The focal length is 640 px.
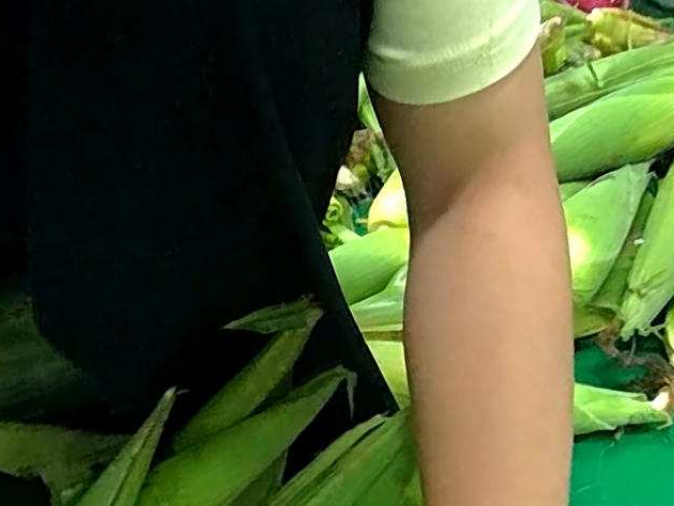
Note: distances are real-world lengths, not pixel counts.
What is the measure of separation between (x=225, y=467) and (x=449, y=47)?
25.3 cm

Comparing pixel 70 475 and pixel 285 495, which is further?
pixel 70 475

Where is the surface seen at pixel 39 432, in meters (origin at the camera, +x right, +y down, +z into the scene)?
(-0.212, 0.128, 0.464)

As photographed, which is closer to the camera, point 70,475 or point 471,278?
point 471,278

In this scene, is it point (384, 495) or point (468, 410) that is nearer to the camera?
point (468, 410)

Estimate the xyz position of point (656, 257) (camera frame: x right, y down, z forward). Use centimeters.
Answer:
(27.4, 0.4, 53.9)

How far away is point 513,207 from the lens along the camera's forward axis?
0.836 feet

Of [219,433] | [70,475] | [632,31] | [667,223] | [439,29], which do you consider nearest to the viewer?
[439,29]

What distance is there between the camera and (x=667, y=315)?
55.6cm

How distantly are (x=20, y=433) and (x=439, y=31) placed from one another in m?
0.413

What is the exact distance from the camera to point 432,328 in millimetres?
271

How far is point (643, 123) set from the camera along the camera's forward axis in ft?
2.105

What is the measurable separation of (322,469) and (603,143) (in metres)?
0.487

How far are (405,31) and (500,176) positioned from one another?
0.071m

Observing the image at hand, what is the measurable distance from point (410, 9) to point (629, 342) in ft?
1.297

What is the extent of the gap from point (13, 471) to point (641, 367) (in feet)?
1.579

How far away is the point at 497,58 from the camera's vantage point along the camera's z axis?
232 mm

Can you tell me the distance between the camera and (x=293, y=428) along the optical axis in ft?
1.185

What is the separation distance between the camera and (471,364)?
252 mm

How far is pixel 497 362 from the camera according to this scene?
0.810 ft

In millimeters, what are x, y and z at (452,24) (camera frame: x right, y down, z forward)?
(40, -79, 221)

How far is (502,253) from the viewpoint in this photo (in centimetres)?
25.4

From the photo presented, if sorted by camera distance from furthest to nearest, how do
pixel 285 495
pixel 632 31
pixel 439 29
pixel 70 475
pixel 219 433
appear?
pixel 632 31, pixel 70 475, pixel 219 433, pixel 285 495, pixel 439 29
